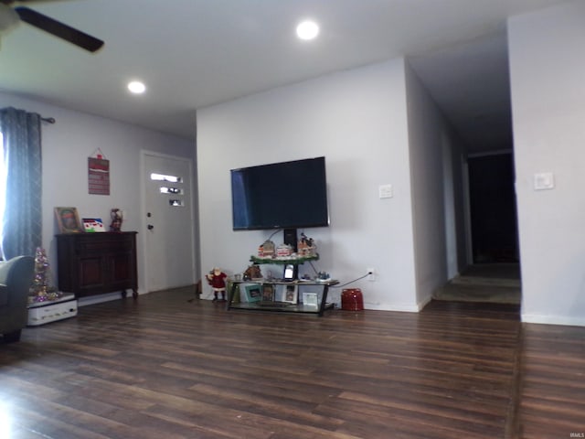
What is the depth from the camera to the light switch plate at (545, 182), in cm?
282.6
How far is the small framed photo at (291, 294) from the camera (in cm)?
387.7
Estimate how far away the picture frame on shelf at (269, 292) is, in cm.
404.3
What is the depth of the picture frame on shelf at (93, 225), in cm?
468.6
